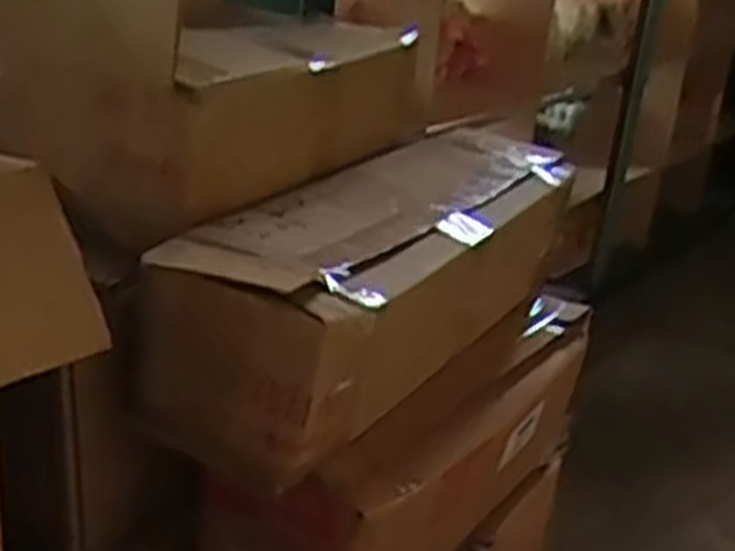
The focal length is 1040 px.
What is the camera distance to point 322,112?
1049 mm

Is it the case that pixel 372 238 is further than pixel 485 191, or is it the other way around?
pixel 485 191

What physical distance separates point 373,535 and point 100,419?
241 mm

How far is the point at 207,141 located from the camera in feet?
2.924

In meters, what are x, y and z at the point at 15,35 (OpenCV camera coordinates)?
(-0.313, -0.213, 0.919)

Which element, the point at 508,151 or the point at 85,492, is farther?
the point at 508,151

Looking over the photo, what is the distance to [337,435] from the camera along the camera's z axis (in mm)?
807

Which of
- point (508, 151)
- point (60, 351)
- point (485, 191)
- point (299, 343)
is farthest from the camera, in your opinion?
point (508, 151)

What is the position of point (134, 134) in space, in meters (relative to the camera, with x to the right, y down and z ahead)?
(-0.199, -0.121, 0.884)

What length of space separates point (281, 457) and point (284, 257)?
15.6cm

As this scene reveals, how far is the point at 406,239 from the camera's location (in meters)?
0.937

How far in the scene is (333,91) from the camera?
41.72 inches

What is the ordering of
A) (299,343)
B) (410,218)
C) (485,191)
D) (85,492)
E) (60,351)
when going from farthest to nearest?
(485,191)
(410,218)
(85,492)
(299,343)
(60,351)

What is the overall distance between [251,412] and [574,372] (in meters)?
0.516

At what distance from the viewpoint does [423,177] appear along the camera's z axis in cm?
107.9

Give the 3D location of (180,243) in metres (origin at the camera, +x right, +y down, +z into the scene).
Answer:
(-0.149, -0.025, 0.826)

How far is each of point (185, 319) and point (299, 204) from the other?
241mm

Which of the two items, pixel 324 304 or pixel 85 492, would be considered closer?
pixel 324 304

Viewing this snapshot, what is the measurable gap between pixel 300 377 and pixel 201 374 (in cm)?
8.1

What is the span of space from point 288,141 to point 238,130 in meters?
0.091

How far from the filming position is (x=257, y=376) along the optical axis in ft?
2.517

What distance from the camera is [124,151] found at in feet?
2.934

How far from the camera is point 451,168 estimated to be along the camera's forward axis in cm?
114.8
